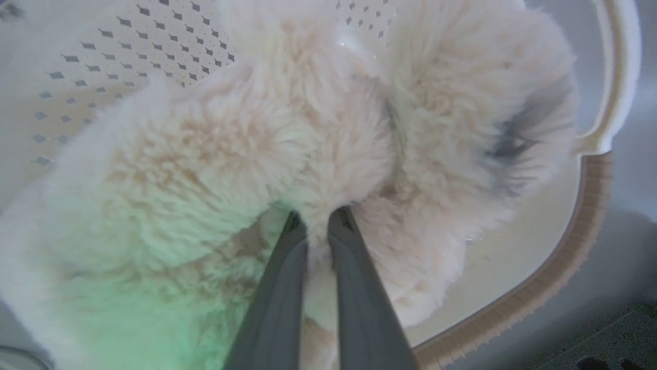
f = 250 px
From the look of it, the basket at x=590, y=216 is 4.9 in from the camera.
Point x=481, y=251 appears at a camera distance of 6.2 in.
Point x=606, y=138 appears at a camera distance of 4.6 in.
Relative to the camera, point x=608, y=176 sits at a depth of 4.7 in.
Measured from the camera, point x=105, y=92 is 6.6 in away.
In this photo, of point x=568, y=270 and point x=358, y=26, the one closer to the camera is point x=568, y=270.
